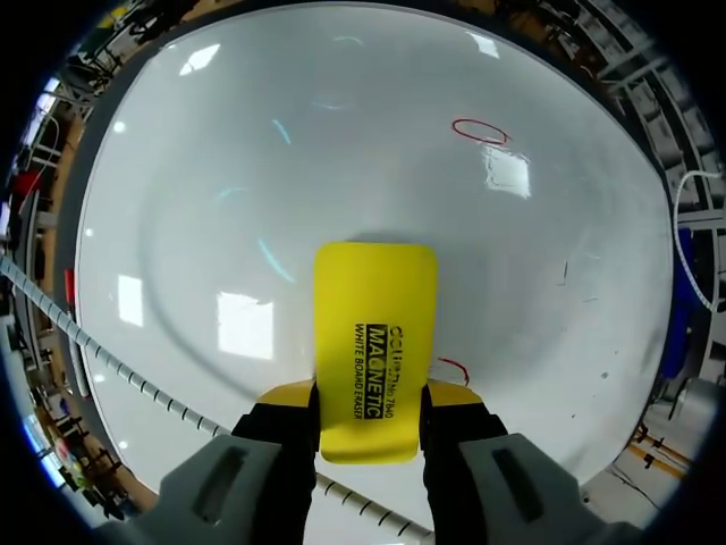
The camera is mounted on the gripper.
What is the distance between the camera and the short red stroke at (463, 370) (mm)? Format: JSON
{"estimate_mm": 123}
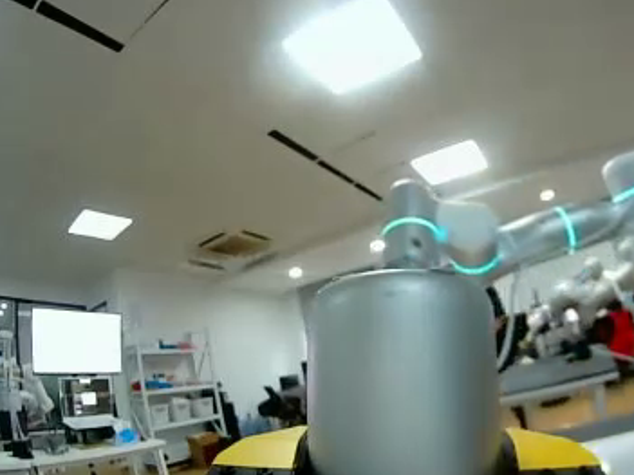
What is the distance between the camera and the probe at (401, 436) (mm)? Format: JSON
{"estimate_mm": 71}
